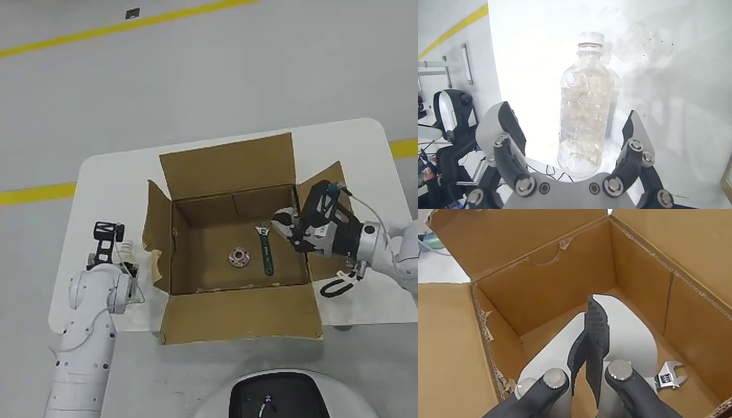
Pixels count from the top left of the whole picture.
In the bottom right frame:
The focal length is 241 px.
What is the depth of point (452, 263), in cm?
172.6
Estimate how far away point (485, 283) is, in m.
0.351
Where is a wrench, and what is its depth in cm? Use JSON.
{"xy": [669, 376], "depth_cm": 35.1}
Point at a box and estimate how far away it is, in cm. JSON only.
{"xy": [720, 225], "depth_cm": 22.0}
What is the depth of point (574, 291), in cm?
44.3
